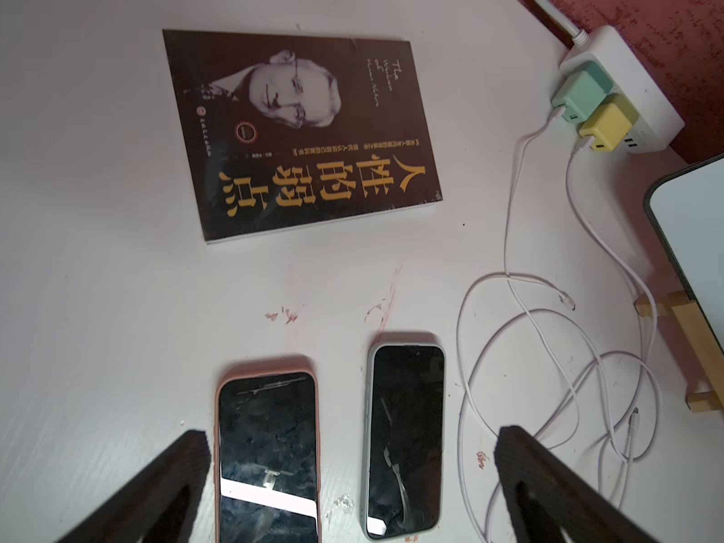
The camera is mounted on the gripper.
So how far away from us is the plug at column 611, row 121 in this picture?
Answer: About 352 millimetres
How far do I shift left or right to line up with the plug at column 611, row 121?
Answer: Right by 299 millimetres
Say how far the tool tip is from the phone at column 406, row 368.
Answer: About 186 millimetres
up or down in the picture so the gripper points at the plug at column 611, row 121
Answer: Up
